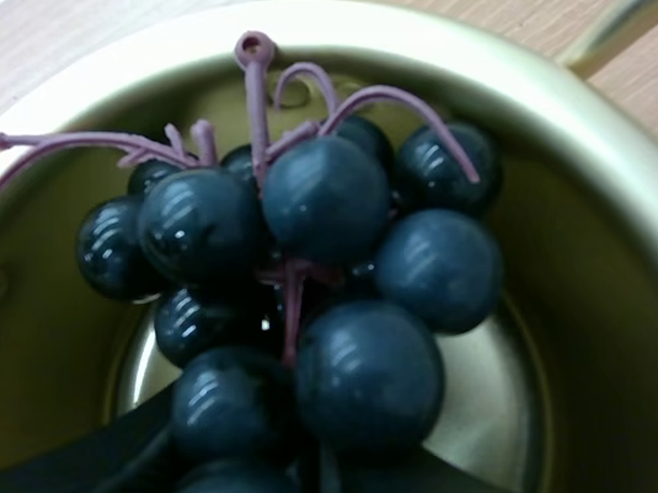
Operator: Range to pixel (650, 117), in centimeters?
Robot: That's 13.9 centimeters.
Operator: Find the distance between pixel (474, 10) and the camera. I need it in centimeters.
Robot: Around 15.6 centimeters.
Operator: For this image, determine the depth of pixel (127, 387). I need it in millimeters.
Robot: The camera is 146 millimeters from pixel (127, 387).
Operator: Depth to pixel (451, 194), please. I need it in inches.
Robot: I'd say 3.4 inches.
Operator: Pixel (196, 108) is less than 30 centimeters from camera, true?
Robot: yes
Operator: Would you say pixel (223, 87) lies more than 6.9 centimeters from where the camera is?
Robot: yes
